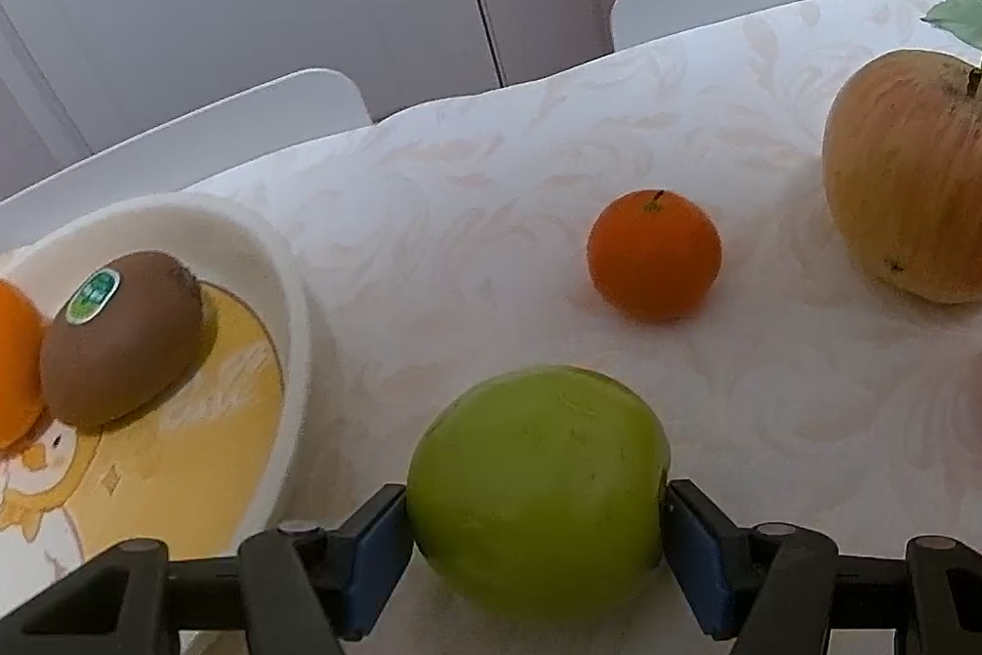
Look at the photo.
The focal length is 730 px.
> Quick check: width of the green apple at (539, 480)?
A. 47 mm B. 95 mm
A. 47 mm
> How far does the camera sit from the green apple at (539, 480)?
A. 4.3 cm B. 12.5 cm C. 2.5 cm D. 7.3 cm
B. 12.5 cm
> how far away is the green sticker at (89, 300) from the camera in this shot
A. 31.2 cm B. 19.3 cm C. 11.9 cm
B. 19.3 cm
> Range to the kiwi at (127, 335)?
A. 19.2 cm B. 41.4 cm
A. 19.2 cm
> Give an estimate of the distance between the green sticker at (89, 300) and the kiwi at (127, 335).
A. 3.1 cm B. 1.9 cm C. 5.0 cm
B. 1.9 cm
